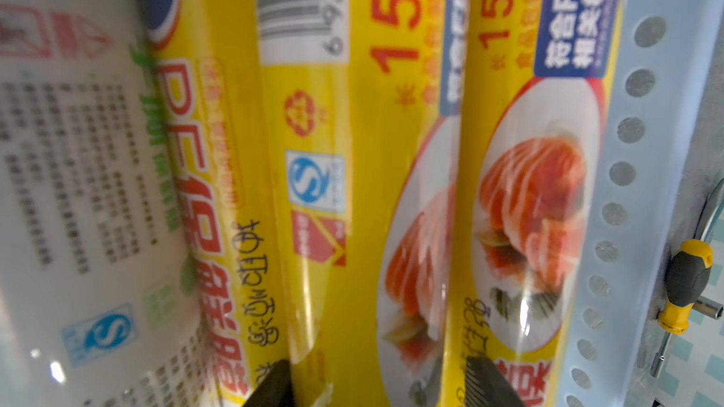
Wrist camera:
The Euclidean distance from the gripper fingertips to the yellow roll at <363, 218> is 6 centimeters.
